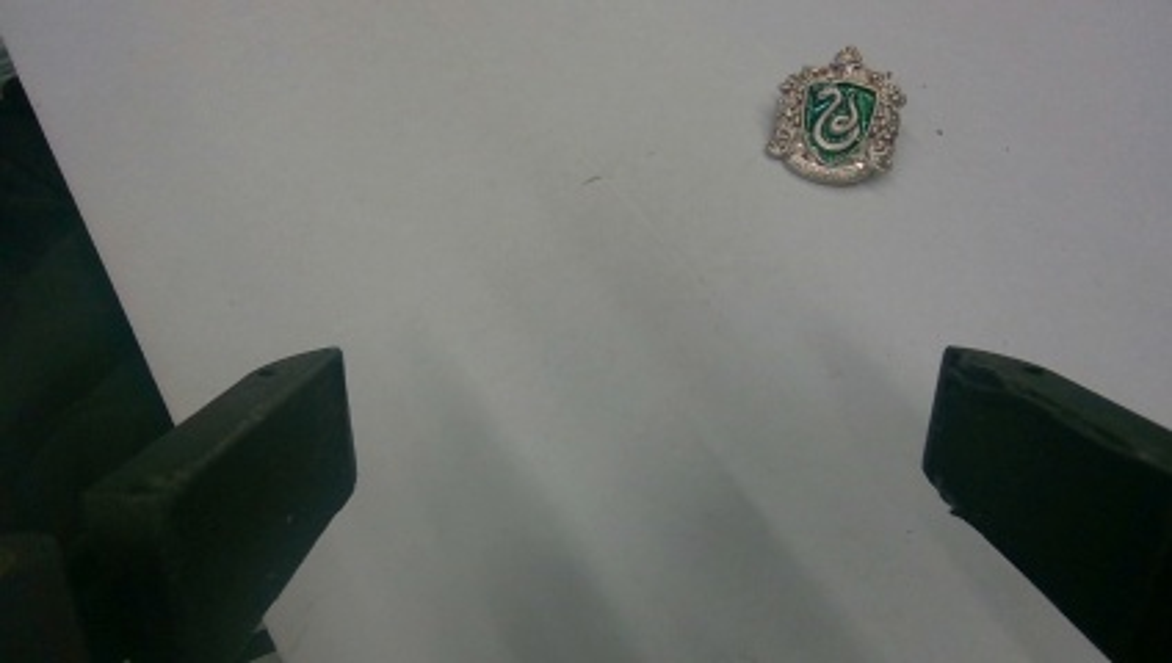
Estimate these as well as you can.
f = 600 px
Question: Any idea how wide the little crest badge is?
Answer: 1.2 inches

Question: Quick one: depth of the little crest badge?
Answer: 6.5 inches

